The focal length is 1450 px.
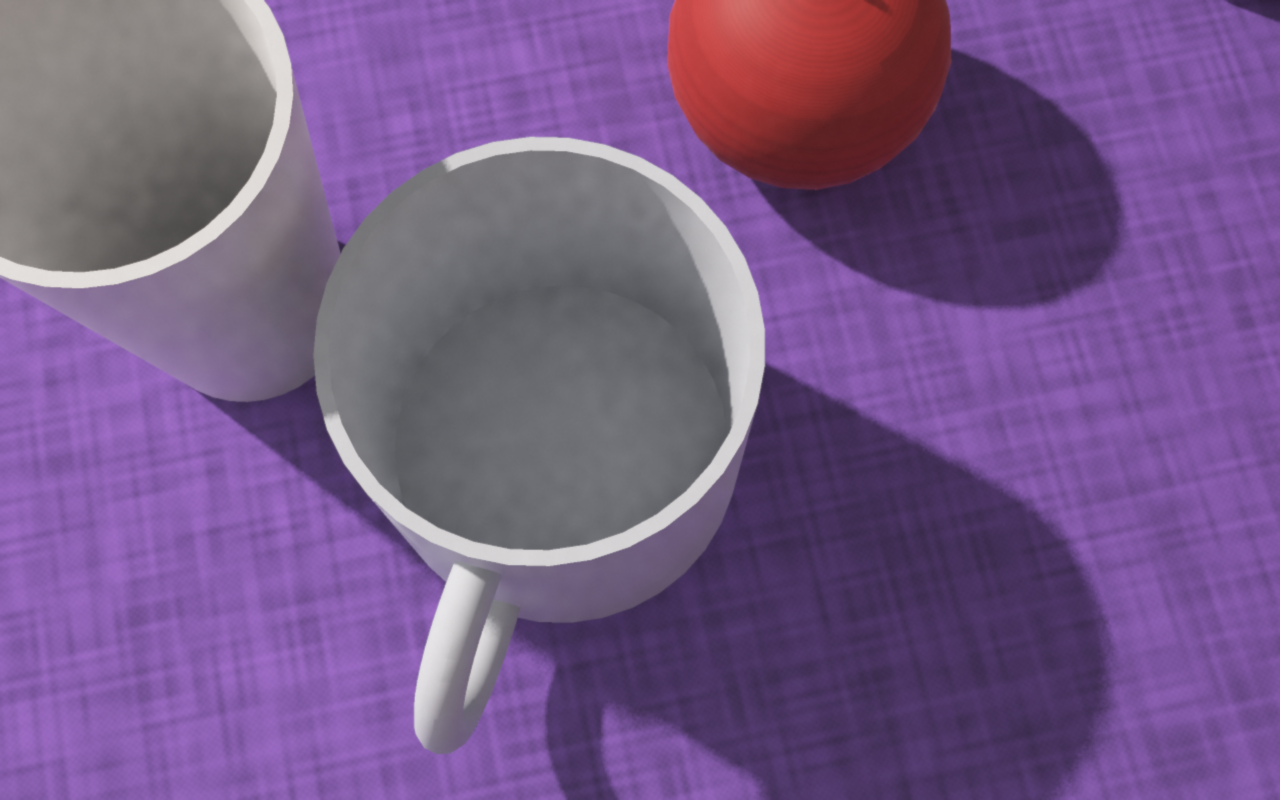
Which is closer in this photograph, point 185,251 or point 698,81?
point 185,251

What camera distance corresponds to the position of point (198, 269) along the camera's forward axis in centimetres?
27.2

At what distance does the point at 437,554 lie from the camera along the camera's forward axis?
29.7cm

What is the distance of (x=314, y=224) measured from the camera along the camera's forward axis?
12.33 inches

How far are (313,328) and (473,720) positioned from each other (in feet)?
0.335

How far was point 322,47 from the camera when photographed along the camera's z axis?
1.323ft

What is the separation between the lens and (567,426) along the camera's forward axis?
0.369 meters

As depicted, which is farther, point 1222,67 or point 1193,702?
point 1222,67

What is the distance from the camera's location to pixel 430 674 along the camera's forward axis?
285 mm

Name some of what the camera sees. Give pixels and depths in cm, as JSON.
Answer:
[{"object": "mug", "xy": [539, 391], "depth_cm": 37.1}]

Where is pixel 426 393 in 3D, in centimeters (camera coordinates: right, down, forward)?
(-5.5, -0.2, 37.1)

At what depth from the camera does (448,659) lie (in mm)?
284

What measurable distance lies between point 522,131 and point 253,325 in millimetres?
111

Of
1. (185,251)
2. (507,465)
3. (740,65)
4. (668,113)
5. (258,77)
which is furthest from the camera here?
(668,113)

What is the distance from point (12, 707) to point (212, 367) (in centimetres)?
10.1

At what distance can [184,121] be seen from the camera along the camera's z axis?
34.0 cm

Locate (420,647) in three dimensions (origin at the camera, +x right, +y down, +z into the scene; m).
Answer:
(-0.054, 0.061, 0.357)

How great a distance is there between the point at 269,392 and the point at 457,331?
5.0cm
